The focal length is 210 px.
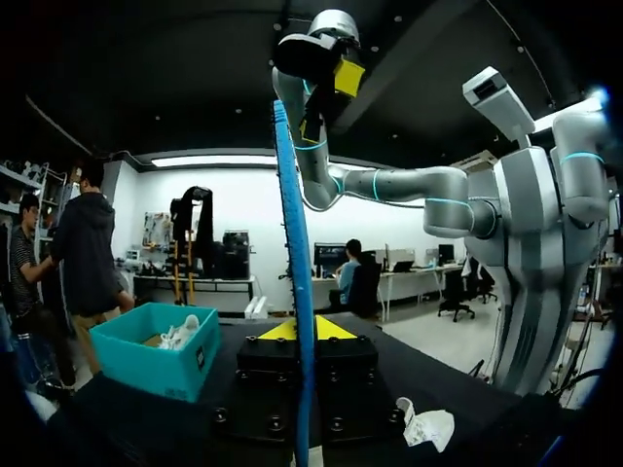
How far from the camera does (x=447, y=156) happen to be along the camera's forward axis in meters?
3.545

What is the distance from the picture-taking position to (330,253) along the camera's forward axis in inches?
128.44

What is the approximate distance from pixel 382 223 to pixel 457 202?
3398 mm

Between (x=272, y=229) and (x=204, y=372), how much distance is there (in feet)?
9.411

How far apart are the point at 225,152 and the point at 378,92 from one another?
7.538ft

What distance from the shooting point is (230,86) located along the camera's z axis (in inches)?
81.72

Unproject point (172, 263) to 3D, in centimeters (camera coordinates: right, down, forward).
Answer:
(-185.7, 33.5, 232.7)

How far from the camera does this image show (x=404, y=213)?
3.780 meters

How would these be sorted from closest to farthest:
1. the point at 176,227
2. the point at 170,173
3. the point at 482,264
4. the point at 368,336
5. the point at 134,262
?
the point at 482,264 < the point at 368,336 < the point at 176,227 < the point at 134,262 < the point at 170,173

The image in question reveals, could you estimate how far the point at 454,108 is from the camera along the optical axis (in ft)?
6.961

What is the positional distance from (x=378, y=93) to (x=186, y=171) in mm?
3193

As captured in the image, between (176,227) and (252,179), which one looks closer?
(176,227)

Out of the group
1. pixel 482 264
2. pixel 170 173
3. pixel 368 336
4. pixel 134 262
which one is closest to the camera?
pixel 482 264

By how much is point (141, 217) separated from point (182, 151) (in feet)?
4.556

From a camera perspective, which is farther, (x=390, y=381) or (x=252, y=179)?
(x=252, y=179)

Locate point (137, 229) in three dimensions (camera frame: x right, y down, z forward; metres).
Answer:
(-3.019, -0.164, 2.668)

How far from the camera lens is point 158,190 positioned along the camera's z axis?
2832mm

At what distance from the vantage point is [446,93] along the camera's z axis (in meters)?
1.883

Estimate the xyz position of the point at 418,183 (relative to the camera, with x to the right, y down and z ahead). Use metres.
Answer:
(0.277, -0.141, 0.462)

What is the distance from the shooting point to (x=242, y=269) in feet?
8.771

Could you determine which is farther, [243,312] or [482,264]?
[243,312]

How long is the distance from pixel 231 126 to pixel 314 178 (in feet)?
9.694

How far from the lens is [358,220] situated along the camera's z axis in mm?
3545
